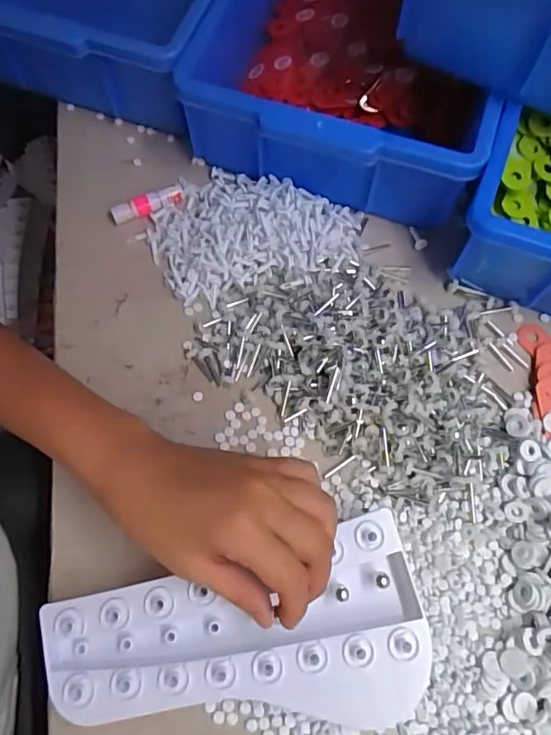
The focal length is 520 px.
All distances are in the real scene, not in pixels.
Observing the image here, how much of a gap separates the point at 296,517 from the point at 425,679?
5.15 inches

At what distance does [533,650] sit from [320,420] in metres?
0.203

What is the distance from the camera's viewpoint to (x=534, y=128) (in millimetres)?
413

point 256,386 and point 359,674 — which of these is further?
point 256,386

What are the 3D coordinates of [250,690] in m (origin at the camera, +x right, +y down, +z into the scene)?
(-0.015, 0.192, 0.313)

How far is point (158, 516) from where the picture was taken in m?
0.282

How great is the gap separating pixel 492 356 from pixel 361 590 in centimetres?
20.9

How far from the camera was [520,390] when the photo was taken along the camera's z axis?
41.4 centimetres

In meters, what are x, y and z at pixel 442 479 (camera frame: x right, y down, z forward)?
(0.122, 0.082, 0.382)

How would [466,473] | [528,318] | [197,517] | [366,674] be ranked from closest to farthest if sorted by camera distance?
[197,517] < [366,674] < [466,473] < [528,318]

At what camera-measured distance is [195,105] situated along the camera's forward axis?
40.3 centimetres

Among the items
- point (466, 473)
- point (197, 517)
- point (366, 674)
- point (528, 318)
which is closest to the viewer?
point (197, 517)

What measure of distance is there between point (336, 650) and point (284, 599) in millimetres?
64

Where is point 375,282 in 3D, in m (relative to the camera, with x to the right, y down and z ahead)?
(0.084, -0.072, 0.443)

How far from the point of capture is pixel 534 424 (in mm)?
395

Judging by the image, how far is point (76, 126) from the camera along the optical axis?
51.1cm

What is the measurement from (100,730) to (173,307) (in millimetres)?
300

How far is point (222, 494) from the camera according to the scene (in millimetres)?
285

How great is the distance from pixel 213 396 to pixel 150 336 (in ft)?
0.240

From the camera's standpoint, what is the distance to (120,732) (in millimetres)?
334

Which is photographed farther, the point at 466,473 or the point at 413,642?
the point at 466,473

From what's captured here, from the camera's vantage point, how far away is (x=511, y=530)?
1.219 feet

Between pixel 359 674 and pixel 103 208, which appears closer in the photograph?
pixel 359 674
